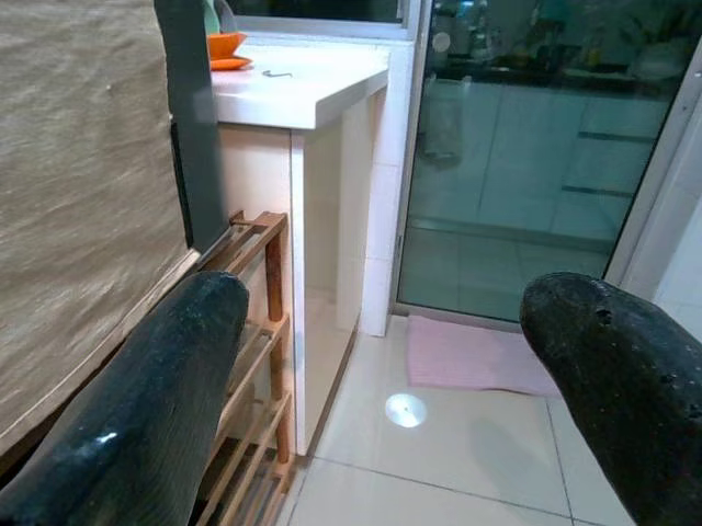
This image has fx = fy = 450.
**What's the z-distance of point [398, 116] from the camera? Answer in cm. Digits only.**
99.5

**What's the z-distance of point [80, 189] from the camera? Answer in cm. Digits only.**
28.9

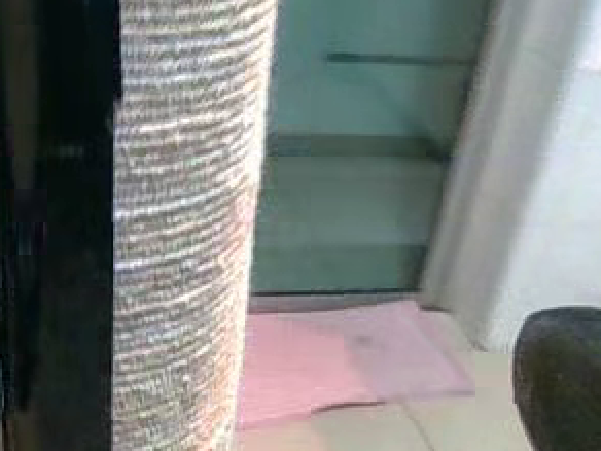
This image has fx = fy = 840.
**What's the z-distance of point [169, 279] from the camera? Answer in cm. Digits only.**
8.8

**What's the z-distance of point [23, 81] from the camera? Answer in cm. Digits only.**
7.2

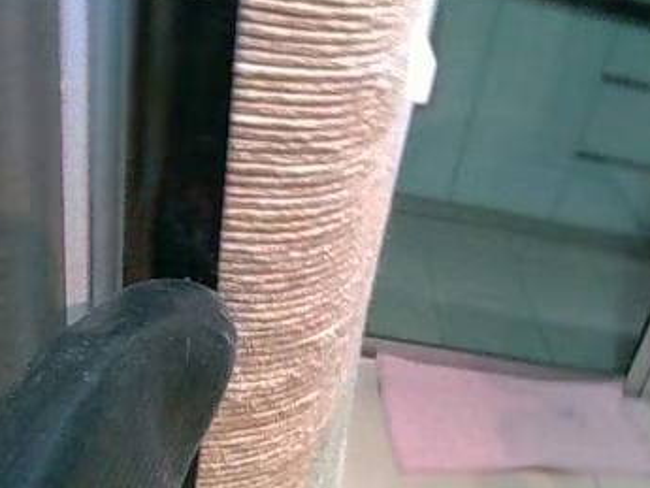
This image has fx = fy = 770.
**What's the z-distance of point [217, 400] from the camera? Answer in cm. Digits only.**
9.7

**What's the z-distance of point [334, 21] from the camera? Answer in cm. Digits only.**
9.4

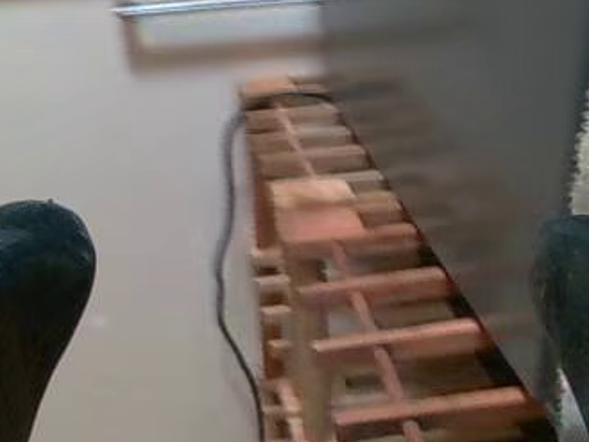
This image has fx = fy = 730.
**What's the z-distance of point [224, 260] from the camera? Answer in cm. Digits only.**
78.9

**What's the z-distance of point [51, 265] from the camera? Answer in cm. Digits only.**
8.6

